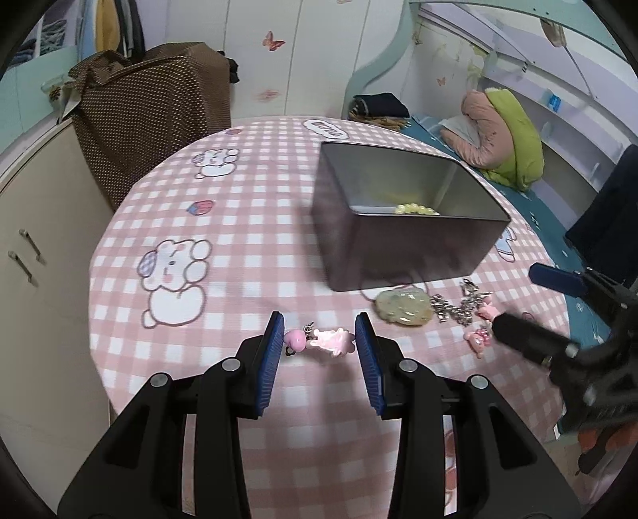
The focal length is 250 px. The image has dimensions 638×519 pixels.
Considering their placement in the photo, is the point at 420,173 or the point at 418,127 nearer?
the point at 420,173

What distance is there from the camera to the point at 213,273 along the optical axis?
0.543 feet

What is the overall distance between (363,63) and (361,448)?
1.709m

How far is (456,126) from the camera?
3.977 ft

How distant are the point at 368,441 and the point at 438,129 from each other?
1.752 meters

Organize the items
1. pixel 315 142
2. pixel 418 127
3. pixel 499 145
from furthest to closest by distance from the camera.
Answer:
pixel 418 127, pixel 499 145, pixel 315 142

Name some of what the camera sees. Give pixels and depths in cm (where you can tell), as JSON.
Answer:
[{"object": "cabinet", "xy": [35, 240]}, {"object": "brown dotted bag", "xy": [147, 116], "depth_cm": 50.5}, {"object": "pink charm", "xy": [323, 341], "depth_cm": 12.4}, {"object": "grey metal tin", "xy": [402, 248], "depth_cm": 14.8}, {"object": "pale green jade pendant", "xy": [403, 311], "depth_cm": 15.5}]

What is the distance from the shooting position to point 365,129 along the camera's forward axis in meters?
0.410

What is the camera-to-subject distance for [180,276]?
159mm

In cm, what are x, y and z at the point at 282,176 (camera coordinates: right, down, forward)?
(-4.1, -8.9, 26.0)

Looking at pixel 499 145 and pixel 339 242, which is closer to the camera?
pixel 339 242

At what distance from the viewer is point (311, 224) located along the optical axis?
0.213 m

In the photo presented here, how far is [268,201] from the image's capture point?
0.748 feet

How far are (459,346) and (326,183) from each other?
0.150m

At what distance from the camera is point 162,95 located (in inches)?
18.85

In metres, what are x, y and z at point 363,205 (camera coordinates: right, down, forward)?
(0.043, -0.051, 0.237)

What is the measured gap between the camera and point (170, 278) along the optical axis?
0.156m

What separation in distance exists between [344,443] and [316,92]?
1.618 meters
